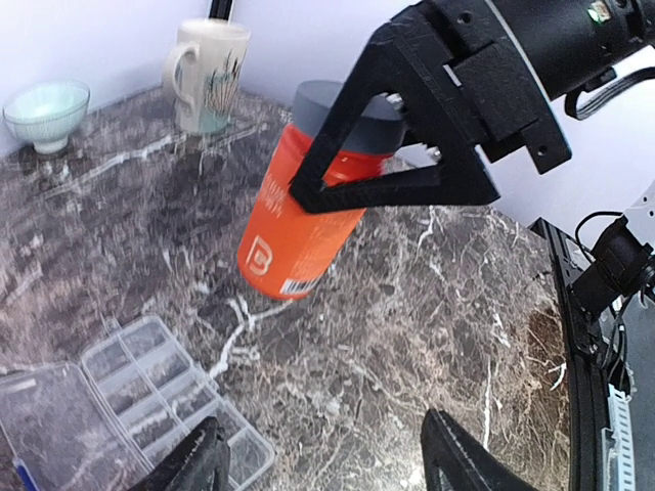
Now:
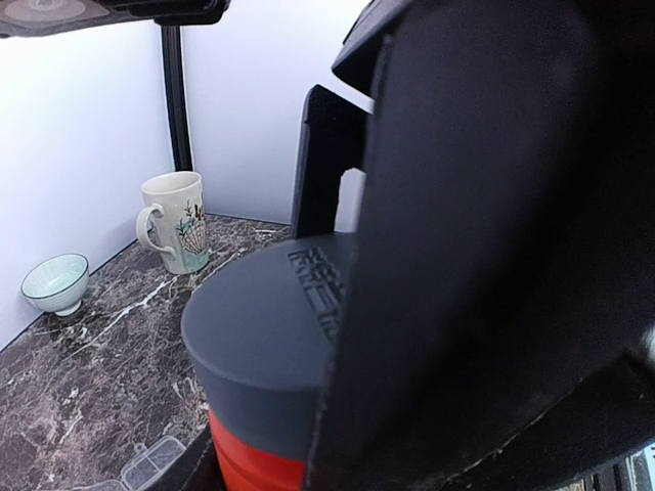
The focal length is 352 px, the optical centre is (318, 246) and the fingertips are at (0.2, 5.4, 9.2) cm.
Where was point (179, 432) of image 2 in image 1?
[163, 313]
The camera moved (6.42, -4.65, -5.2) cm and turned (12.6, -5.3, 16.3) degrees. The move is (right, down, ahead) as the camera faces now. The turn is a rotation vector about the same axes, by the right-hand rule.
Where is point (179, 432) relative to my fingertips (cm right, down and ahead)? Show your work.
Match in image 1: (163, 313)
Lens distortion: too large to triangulate
Estimated depth ≈ 28.6 cm
Right of the camera ≈ -13.3 cm
Down from the camera ≈ 17.8 cm
From the fingertips = (right, down, depth) - fingertips = (-13.3, 17.8, 28.6) - (0.2, 5.4, 9.2) = (-13.5, 12.4, 19.4) cm
Would closing now pinch that exact spot? no
